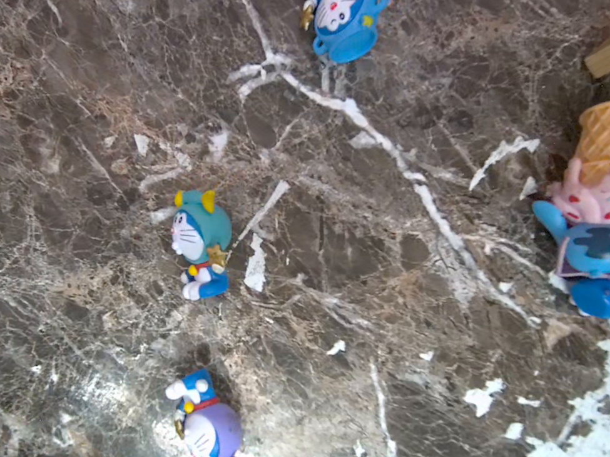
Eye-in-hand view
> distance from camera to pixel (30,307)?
0.197 m
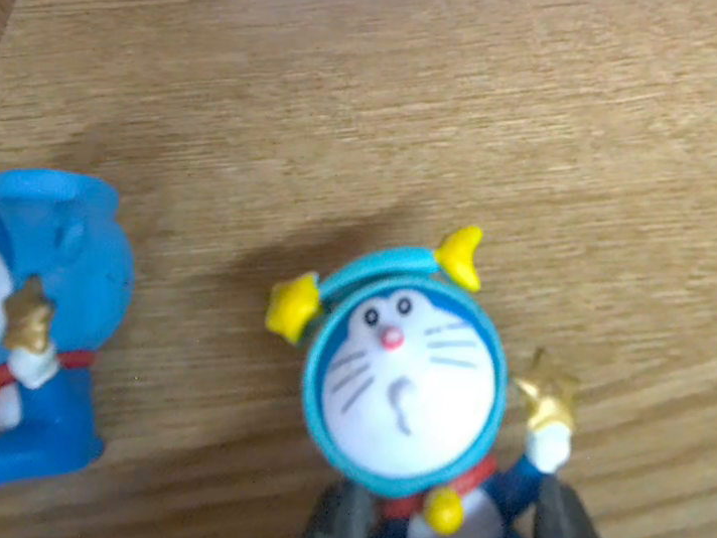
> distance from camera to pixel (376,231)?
0.137 m
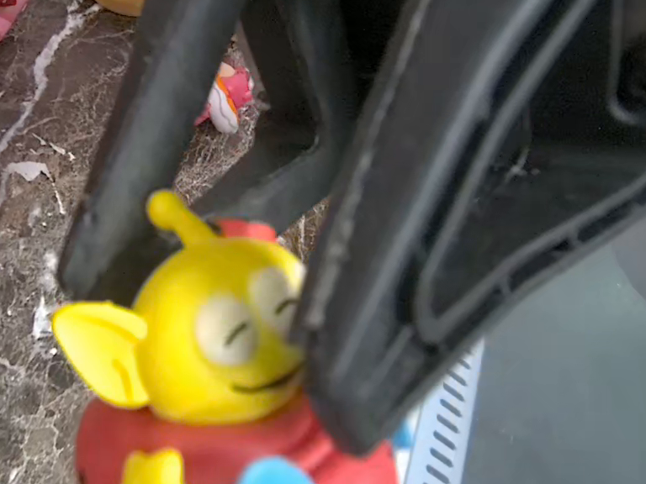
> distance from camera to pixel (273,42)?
0.109 m
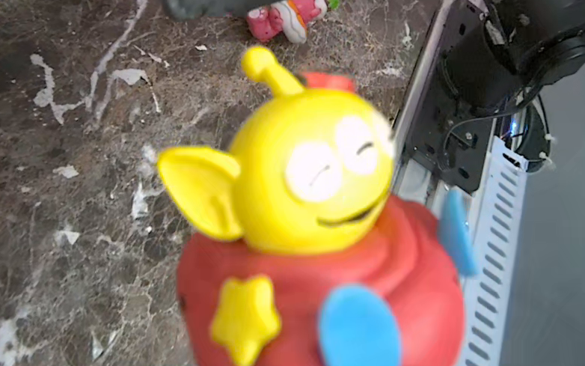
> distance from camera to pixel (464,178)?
0.412 m
